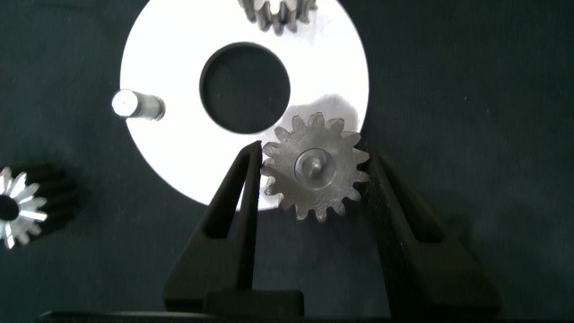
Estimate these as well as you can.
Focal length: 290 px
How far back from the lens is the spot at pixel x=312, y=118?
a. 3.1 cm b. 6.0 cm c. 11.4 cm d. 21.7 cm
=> c. 11.4 cm
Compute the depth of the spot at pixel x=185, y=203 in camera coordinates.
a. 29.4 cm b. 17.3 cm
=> b. 17.3 cm
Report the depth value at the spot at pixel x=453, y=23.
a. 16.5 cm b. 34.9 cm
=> a. 16.5 cm
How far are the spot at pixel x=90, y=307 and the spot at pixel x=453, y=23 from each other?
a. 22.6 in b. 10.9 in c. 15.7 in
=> b. 10.9 in
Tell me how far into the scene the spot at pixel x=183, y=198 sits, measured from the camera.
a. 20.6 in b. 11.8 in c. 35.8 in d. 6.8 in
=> d. 6.8 in
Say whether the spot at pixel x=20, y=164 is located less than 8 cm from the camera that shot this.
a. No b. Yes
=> a. No
